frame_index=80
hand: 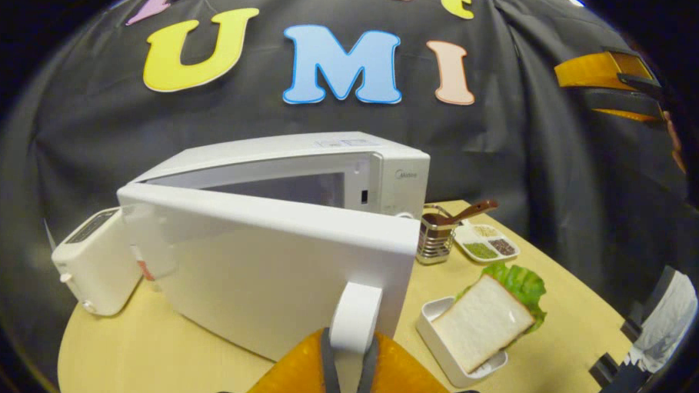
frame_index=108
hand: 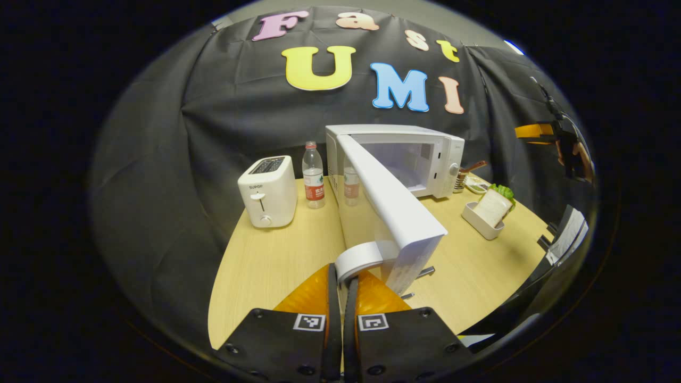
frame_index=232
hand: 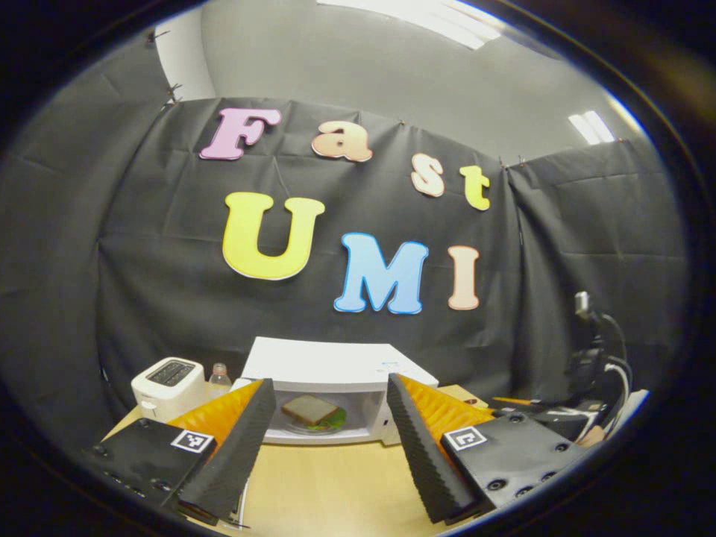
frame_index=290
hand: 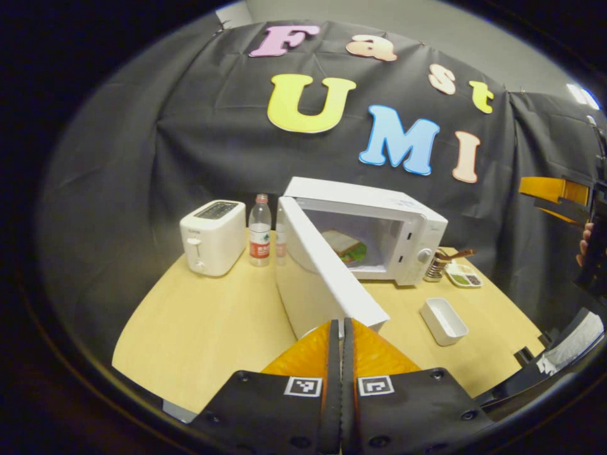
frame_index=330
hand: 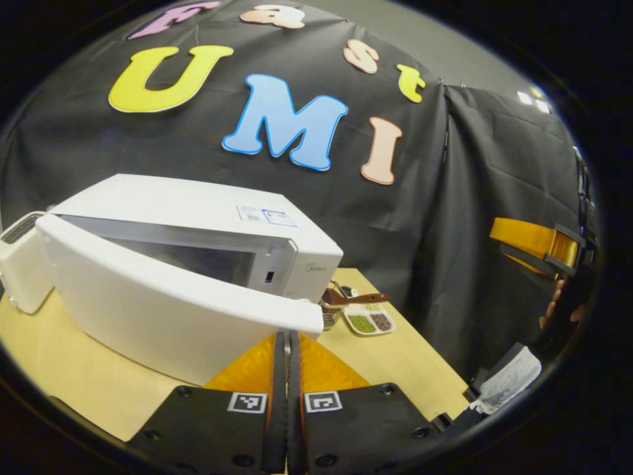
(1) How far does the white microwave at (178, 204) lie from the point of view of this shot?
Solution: around 26.3 cm
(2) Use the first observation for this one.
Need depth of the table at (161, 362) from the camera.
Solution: around 20.4 cm
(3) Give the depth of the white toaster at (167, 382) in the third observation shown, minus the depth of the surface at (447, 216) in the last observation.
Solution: -47.7 cm
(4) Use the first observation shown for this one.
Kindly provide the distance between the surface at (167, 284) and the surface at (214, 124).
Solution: around 49.2 cm
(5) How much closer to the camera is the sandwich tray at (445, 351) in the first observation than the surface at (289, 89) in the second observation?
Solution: 33.3 cm
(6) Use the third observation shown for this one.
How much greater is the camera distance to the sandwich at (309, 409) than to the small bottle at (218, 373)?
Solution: around 9.7 cm
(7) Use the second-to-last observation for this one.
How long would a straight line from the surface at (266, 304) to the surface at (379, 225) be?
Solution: around 46.7 cm
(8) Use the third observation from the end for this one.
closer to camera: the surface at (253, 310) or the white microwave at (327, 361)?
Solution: the white microwave at (327, 361)
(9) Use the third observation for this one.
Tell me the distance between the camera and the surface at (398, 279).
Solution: around 89.2 cm
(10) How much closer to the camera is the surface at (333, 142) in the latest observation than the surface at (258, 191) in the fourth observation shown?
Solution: 15.5 cm
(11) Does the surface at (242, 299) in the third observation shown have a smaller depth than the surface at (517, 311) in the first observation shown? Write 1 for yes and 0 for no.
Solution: 0
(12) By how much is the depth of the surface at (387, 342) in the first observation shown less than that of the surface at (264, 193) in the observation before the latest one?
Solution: 68.7 cm
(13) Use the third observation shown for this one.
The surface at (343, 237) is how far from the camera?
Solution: around 84.5 cm
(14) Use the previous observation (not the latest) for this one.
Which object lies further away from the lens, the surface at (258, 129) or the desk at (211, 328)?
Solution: the surface at (258, 129)
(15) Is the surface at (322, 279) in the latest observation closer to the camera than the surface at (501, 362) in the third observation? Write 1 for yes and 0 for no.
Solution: 1
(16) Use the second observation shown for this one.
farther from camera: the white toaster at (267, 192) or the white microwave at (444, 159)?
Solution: the white microwave
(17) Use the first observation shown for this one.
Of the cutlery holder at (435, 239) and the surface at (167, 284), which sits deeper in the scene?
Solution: the cutlery holder at (435, 239)
